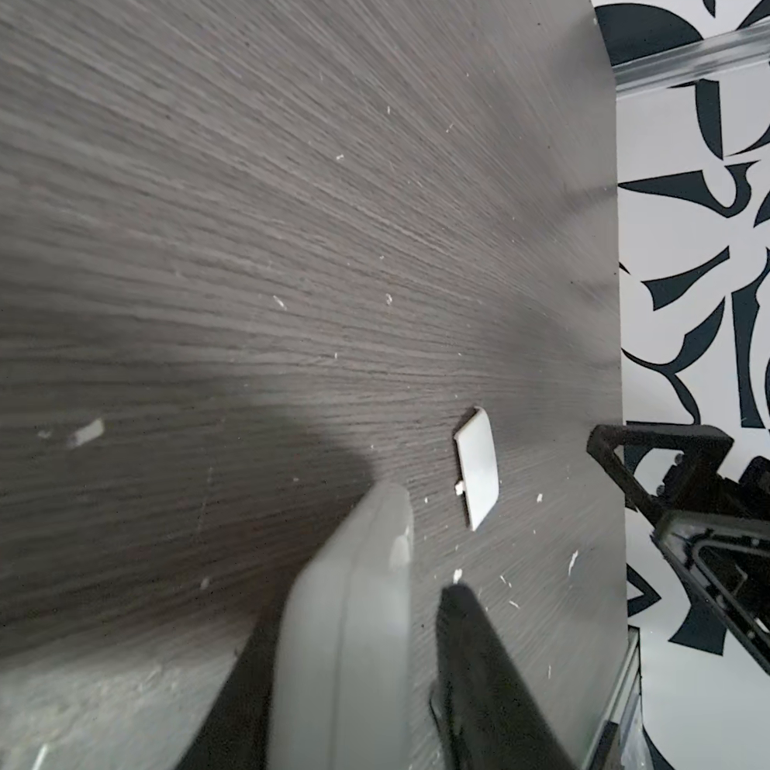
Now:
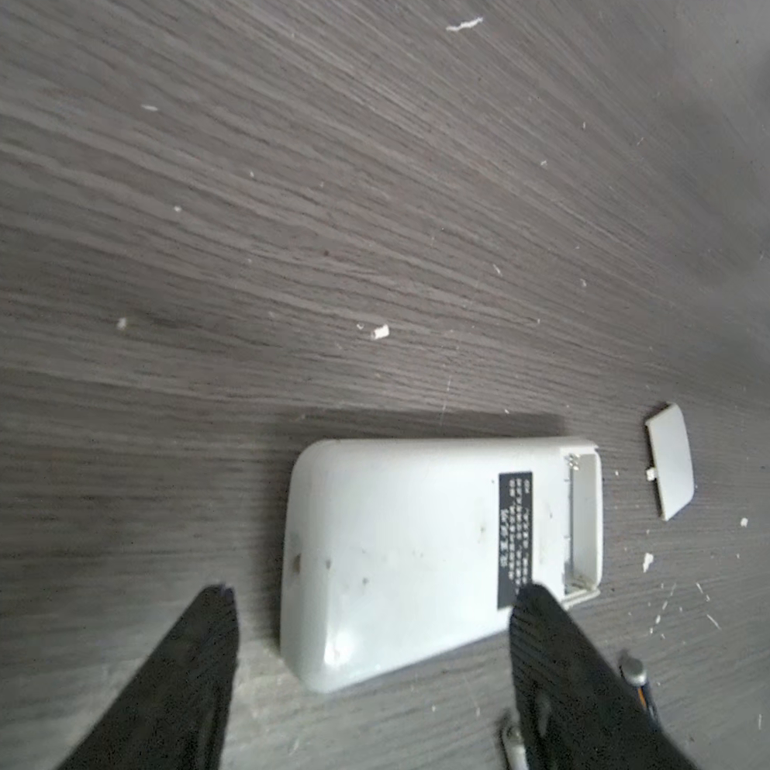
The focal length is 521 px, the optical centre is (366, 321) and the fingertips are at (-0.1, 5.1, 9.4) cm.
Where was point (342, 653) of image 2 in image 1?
out of view
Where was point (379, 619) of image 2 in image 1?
out of view
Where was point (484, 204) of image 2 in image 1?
[259, 217]
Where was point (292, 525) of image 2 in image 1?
out of view
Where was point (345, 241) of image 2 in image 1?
[5, 303]
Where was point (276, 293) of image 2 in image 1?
out of view
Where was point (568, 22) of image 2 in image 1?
out of view
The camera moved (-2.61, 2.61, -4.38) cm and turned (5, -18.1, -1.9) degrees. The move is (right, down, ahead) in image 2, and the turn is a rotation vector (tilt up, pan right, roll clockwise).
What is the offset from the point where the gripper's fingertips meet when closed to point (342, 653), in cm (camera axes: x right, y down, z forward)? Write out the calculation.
Same point in image 1: out of view, so can't triangulate
Depth: about 12.2 cm
Right of the camera: about -0.6 cm
Down from the camera: about 7.3 cm
Offset = (right, down, depth) - fingertips = (-0.6, 7.3, 12.2) - (-0.1, 5.1, 9.4) = (-0.5, 2.2, 2.8) cm
Between the fingers? no
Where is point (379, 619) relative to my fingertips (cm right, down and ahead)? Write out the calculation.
Same point in image 1: out of view, so can't triangulate
Depth: about 12.9 cm
Right of the camera: about 0.3 cm
Down from the camera: about 6.9 cm
Offset = (right, down, depth) - fingertips = (0.3, 6.9, 12.9) - (-0.1, 5.1, 9.4) = (0.4, 1.8, 3.5) cm
Between the fingers? no
